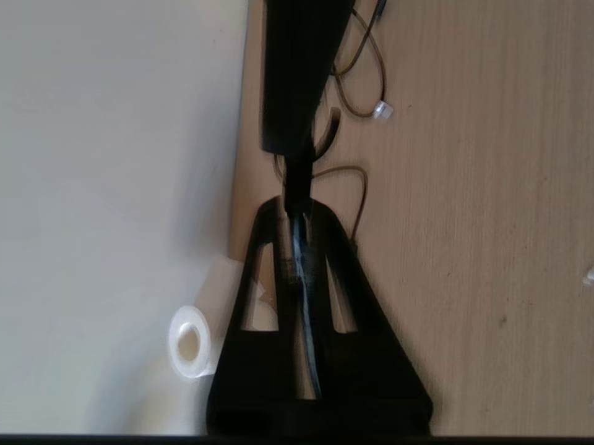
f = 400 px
What's the distance from my viewpoint to the spot at (138,284)? Say it as you would aloud. Forty-five centimetres.
Please tell me the depth of the spot at (540,314) as seen from the camera. Say it as you would aloud. Thirty centimetres.
Does the gap between the lens and the spot at (552,69) exceed 50 centimetres? No.
Could you estimate how far the spot at (529,28) is from the camera? Say it as you would aloud. Thirty-three centimetres.
Does the spot at (187,167) lie farther from the camera than the spot at (479,230)? Yes.
What's the camera's distance to the spot at (26,199)? Say it as you would aloud. Thirty-seven centimetres.
Roughly how far is the spot at (187,167) from the spot at (529,28) in the actual scene? Say it as you would aloud. Thirty-six centimetres.
